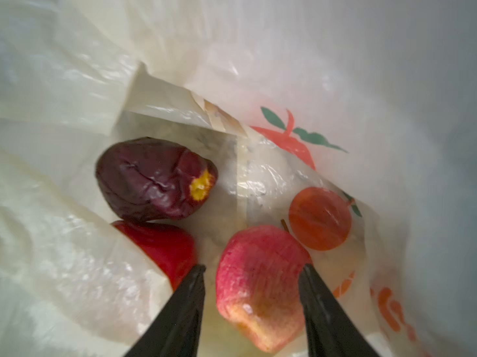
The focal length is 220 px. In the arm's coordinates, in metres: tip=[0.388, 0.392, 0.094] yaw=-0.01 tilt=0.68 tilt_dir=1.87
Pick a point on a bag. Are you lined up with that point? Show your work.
Bag: pixel (59, 270)
Going straight down, the gripper lands at: (263, 270)
Offset right in the picture: about -0.096 m
Offset up in the picture: about 0.001 m
Picture right, in the arm's axes = (cos(yaw), sin(yaw)) = (cos(-0.01), sin(-0.01)) = (1.000, -0.010)
Picture up, in the arm's axes = (-sin(yaw), cos(yaw)) = (0.010, 1.000)
Move = offset right * picture right + offset up * picture up = -0.096 * (1.000, -0.010) + 0.001 * (0.010, 1.000) = (-0.096, 0.002) m
Goal = tip + move = (0.388, 0.392) + (-0.096, 0.002) = (0.292, 0.394) m
Length of the move = sqrt((-0.096)^2 + 0.002^2) = 0.096 m
Lined up (within 0.02 m)? 0.096 >= 0.02, so no
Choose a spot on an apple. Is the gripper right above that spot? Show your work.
Apple: pixel (262, 284)
Going straight down, the gripper lands at: (263, 270)
Offset right in the picture: about -0.001 m
Offset up in the picture: about -0.006 m
Picture right, in the arm's axes = (cos(yaw), sin(yaw)) = (cos(-0.01), sin(-0.01)) = (1.000, -0.010)
Picture up, in the arm's axes = (-sin(yaw), cos(yaw)) = (0.010, 1.000)
Move = offset right * picture right + offset up * picture up = -0.001 * (1.000, -0.010) + (-0.006) * (0.010, 1.000) = (-0.001, -0.006) m
Goal = tip + move = (0.388, 0.392) + (-0.001, -0.006) = (0.387, 0.386) m
Length of the move = sqrt((-0.001)^2 + (-0.006)^2) = 0.006 m
Lined up (within 0.02 m)? 0.006 < 0.02, so yes
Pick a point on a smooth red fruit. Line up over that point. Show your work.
Smooth red fruit: pixel (163, 249)
Going straight down, the gripper lands at: (263, 270)
Offset right in the picture: about -0.067 m
Offset up in the picture: about 0.004 m
Picture right, in the arm's axes = (cos(yaw), sin(yaw)) = (cos(-0.01), sin(-0.01)) = (1.000, -0.010)
Picture up, in the arm's axes = (-sin(yaw), cos(yaw)) = (0.010, 1.000)
Move = offset right * picture right + offset up * picture up = -0.067 * (1.000, -0.010) + 0.004 * (0.010, 1.000) = (-0.067, 0.005) m
Goal = tip + move = (0.388, 0.392) + (-0.067, 0.005) = (0.321, 0.397) m
Length of the move = sqrt((-0.067)^2 + 0.005^2) = 0.067 m
Lined up to begin with (within 0.02 m)? 0.067 >= 0.02, so no
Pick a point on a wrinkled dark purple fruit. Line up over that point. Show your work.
Wrinkled dark purple fruit: pixel (153, 179)
Going straight down, the gripper lands at: (263, 270)
Offset right in the picture: about -0.068 m
Offset up in the picture: about 0.044 m
Picture right, in the arm's axes = (cos(yaw), sin(yaw)) = (cos(-0.01), sin(-0.01)) = (1.000, -0.010)
Picture up, in the arm's axes = (-sin(yaw), cos(yaw)) = (0.010, 1.000)
Move = offset right * picture right + offset up * picture up = -0.068 * (1.000, -0.010) + 0.044 * (0.010, 1.000) = (-0.068, 0.045) m
Goal = tip + move = (0.388, 0.392) + (-0.068, 0.045) = (0.320, 0.437) m
Length of the move = sqrt((-0.068)^2 + 0.045^2) = 0.082 m
Lined up to begin with (within 0.02 m)? 0.082 >= 0.02, so no
